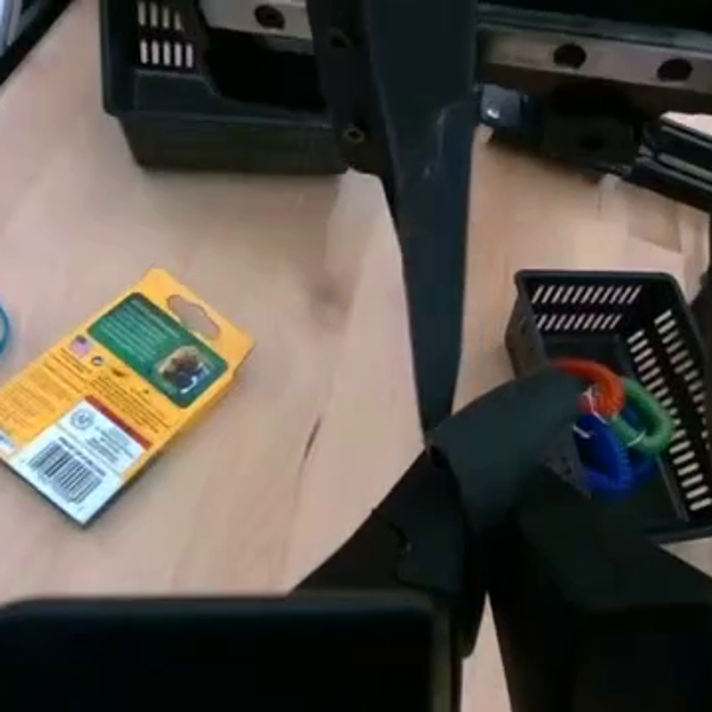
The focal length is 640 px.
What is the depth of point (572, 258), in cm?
45.3
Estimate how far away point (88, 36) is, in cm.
42.1
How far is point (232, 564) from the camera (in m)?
0.287
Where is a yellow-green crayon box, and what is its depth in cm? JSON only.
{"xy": [76, 424], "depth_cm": 28.6}
